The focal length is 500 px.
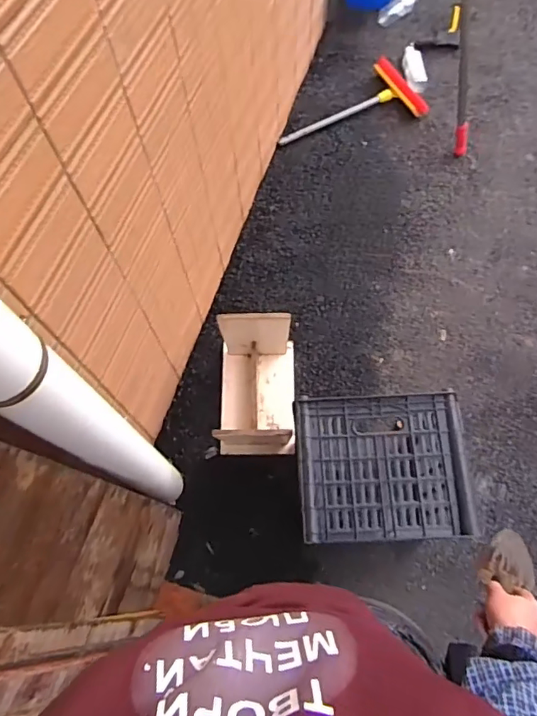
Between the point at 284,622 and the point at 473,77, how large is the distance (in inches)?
84.08

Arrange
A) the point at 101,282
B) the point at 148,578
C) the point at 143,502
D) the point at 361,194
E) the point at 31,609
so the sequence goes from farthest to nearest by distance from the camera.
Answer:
the point at 361,194, the point at 148,578, the point at 143,502, the point at 101,282, the point at 31,609

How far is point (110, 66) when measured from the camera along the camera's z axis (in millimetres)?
783

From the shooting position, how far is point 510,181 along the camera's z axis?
172.9cm

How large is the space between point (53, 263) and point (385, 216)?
1.220 metres

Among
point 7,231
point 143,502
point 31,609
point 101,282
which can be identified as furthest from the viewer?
point 143,502

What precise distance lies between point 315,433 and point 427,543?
58.0 cm

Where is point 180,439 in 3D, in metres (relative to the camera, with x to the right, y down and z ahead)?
(-0.255, 0.235, 1.442)

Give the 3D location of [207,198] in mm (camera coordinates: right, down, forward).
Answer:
(-161, -419, 1313)

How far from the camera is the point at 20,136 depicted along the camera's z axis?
0.651m

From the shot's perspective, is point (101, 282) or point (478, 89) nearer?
point (101, 282)

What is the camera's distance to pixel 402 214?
1.700 m

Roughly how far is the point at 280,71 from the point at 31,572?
5.116 feet

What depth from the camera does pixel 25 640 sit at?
0.745 meters

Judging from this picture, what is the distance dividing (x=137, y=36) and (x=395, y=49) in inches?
60.49

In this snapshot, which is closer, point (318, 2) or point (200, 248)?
point (200, 248)

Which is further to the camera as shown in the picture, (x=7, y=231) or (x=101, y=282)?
(x=101, y=282)

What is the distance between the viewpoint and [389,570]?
1.330 meters

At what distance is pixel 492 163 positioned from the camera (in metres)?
1.758

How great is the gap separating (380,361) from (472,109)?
106.6cm

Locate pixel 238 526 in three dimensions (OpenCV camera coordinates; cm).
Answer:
(-8.4, 46.6, 138.5)

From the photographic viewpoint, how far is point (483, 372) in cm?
148.0

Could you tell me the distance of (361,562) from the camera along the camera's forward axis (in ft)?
4.405
